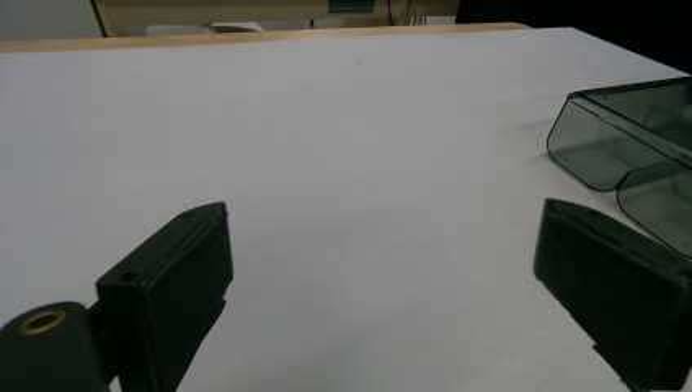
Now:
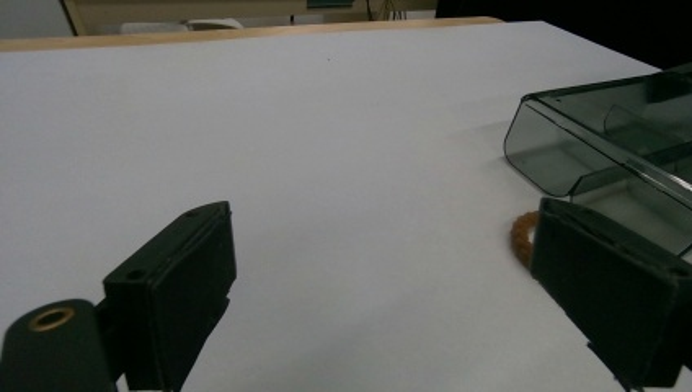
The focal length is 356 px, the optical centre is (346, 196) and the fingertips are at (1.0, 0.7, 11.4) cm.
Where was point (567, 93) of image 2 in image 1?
[614, 92]
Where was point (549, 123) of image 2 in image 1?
[597, 120]
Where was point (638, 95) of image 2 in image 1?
[679, 96]
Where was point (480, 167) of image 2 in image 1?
[520, 164]
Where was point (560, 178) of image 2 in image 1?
[607, 174]
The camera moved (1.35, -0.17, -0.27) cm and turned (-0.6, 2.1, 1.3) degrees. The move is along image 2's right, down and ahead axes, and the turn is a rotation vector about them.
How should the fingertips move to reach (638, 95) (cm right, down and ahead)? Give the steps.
In image 1: (679, 96)
Lens distortion: small, but the point shifts too little to triangulate reliably
Depth by eye ≈ 26.0 cm
Right of the camera ≈ 21.6 cm
Down from the camera ≈ -7.5 cm
From the fingertips = (right, down, depth) − fingertips = (21.6, -7.5, 26.0) − (1.0, 0.7, 11.4) = (20.6, -8.2, 14.6) cm
If I closed now, would that point be between the fingertips? no
